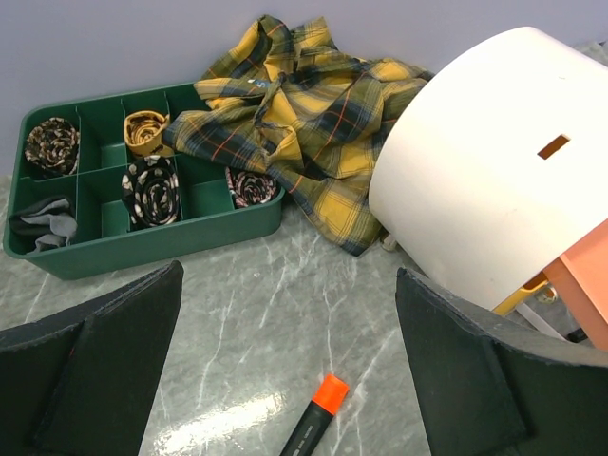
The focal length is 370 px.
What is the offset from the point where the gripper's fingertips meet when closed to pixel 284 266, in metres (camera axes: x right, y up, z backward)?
(-0.017, -0.028, -0.322)

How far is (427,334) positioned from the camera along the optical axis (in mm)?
111

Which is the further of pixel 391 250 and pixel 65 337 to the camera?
pixel 391 250

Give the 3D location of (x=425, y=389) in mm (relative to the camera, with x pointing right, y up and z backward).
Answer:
(38, -49, -114)

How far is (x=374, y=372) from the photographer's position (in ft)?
1.33

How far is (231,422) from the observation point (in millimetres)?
380

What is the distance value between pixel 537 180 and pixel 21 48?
55.2cm

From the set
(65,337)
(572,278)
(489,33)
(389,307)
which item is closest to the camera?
(65,337)

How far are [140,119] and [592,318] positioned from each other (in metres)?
0.54

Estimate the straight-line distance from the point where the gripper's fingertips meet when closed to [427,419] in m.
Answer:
0.07

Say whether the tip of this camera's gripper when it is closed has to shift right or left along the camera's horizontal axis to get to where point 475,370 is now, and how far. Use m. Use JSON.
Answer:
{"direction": "right", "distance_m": 0.044}

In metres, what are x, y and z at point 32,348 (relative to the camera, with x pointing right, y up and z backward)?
(-0.050, -0.022, -0.068)

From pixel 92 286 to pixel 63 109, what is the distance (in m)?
0.24

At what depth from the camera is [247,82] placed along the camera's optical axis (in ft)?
1.62

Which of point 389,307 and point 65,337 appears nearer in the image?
point 65,337

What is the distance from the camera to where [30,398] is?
6.8 centimetres

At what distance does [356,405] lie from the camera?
0.39 metres

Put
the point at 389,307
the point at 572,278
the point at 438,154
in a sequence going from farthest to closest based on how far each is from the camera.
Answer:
the point at 389,307 → the point at 438,154 → the point at 572,278

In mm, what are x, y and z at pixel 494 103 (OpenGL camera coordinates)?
(146, 97, -280)

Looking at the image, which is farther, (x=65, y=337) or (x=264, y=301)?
(x=264, y=301)

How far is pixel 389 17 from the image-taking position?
1.804 feet

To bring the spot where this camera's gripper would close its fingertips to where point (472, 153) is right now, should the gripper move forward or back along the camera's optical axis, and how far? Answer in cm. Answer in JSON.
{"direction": "forward", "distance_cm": 13.2}

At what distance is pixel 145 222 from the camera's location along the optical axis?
0.42 meters

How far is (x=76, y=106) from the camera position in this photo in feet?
1.64

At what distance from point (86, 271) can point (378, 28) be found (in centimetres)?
52.8

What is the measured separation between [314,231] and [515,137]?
27.8 centimetres

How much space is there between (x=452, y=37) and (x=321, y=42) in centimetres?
24.7
